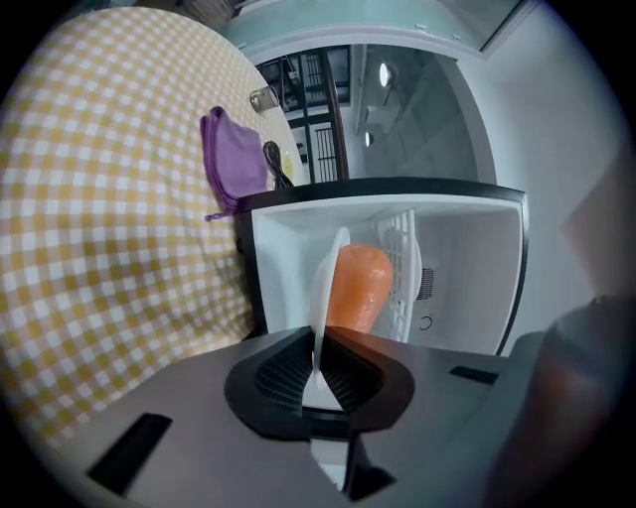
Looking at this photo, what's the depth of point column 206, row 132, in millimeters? 130 millimeters
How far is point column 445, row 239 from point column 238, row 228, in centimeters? 43.4 centimeters
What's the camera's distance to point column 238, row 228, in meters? 0.204 meters
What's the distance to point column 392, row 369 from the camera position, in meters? 0.048 meters
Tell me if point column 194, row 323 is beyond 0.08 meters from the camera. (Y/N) Y
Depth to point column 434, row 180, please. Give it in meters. 0.129 meters
